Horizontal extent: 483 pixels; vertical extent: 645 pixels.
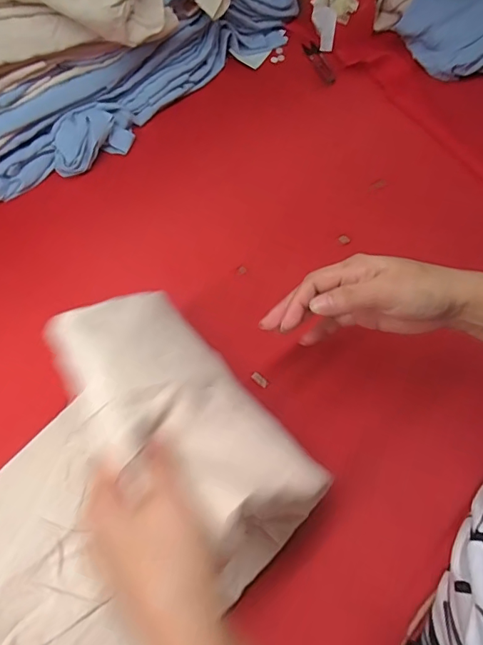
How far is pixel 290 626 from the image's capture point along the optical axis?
37.3 centimetres

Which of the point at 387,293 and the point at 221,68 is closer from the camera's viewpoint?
the point at 387,293

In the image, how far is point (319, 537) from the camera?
40.5cm

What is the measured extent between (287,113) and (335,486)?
1.588ft

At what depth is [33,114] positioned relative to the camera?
1.754 ft

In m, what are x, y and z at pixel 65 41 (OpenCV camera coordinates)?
(-0.192, -0.306, 0.480)

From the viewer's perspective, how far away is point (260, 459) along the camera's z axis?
0.334m

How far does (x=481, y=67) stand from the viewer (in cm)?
59.2

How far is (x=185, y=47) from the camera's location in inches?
23.56

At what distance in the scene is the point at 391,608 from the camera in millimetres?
384

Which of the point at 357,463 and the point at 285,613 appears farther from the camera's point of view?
the point at 357,463

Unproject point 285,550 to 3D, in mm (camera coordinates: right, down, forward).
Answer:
(36, 179, 398)

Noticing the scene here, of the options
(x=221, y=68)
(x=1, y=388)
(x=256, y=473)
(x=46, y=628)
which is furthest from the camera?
(x=221, y=68)

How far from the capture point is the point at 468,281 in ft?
1.102

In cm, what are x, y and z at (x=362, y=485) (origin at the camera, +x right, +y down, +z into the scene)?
(10.4, 13.7, 41.9)

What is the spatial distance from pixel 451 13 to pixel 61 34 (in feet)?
1.627

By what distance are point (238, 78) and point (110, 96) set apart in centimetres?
19.2

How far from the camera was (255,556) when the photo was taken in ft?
1.268

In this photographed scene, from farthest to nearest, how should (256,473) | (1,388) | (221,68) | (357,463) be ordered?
(221,68) > (1,388) > (357,463) > (256,473)

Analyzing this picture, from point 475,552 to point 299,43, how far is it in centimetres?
67.8

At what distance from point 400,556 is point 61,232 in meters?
0.472

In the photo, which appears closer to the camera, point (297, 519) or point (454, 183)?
point (297, 519)

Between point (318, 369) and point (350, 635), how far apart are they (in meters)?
0.202
